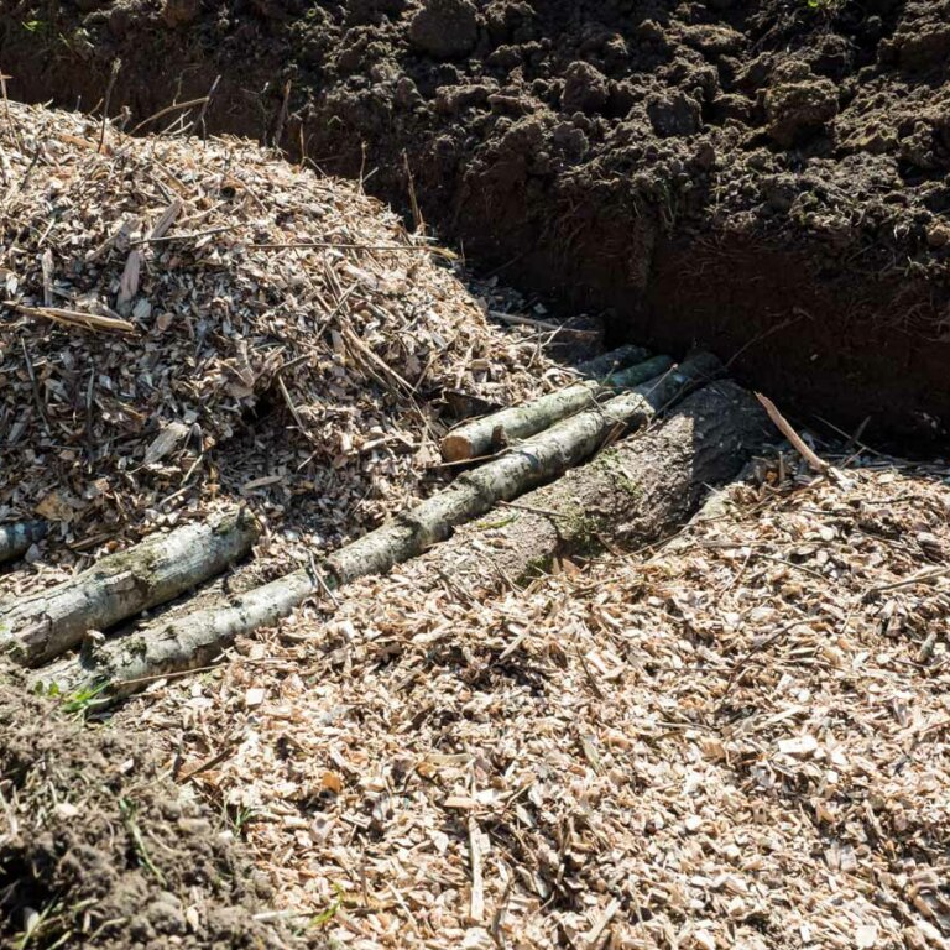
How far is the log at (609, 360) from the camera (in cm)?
573.0
